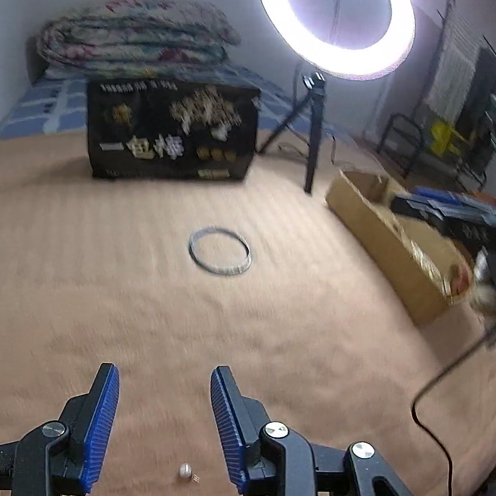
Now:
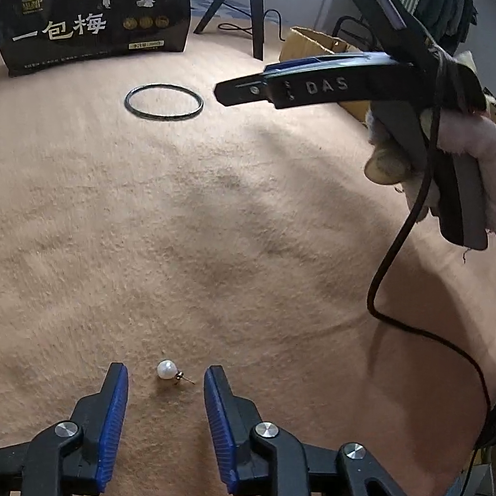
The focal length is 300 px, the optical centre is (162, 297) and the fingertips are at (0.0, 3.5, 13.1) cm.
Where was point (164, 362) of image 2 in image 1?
[184, 465]
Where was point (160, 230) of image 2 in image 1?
[198, 378]
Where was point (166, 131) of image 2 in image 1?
[217, 286]
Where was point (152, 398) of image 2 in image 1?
[173, 485]
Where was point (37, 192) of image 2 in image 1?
[115, 324]
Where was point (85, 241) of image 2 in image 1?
[146, 375]
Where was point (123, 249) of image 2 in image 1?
[171, 387]
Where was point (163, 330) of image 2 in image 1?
[188, 444]
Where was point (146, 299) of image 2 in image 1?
[181, 424]
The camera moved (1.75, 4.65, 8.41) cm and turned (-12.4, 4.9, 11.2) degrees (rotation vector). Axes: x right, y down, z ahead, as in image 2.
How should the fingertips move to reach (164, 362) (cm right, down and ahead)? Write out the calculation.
In image 1: (184, 465)
Lens distortion: too large to triangulate
Depth by eye ≈ 13.4 cm
Right of the camera = (x − centre x) × depth / focal length = (164 − 162) × 13.4 / 300 = 0.1 cm
Down from the camera = (y − centre y) × depth / focal length = (362 − 297) × 13.4 / 300 = 2.9 cm
From the fingertips = (right, down, depth) − fingertips = (0.1, 2.9, 13.4) − (0.0, 3.5, 13.1) = (0.1, -0.6, 0.3) cm
Between the fingers? yes
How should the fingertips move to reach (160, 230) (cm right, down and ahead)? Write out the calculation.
In image 1: (198, 378)
Lens distortion: small
With the camera's turn undone = (198, 378) rotated by (12.4, -4.9, -11.2) degrees = (180, 306)
Shift in y = 306 − 230 = 76 px
Pixels from centre = 306 − 297 = 9 px
Depth = (focal length × move down − pixels from centre × move ahead) / shift = (300 × 4.65 − 9 × 8.41) / 76 = (1395 − 75.69) / 76 = 1319.31 / 76 = 17.4 cm
Right of the camera = (x − centre x) × depth / focal length = (160 − 162) × 17.4 / 300 = -0.1 cm
Down from the camera = (y − centre y) × depth / focal length = (230 − 297) × 17.4 / 300 = -3.9 cm
From the fingertips = (right, down, depth) − fingertips = (-0.1, -3.9, 17.4) − (0.0, 3.5, 13.1) = (-0.1, -7.4, 4.3) cm
Between the fingers? no
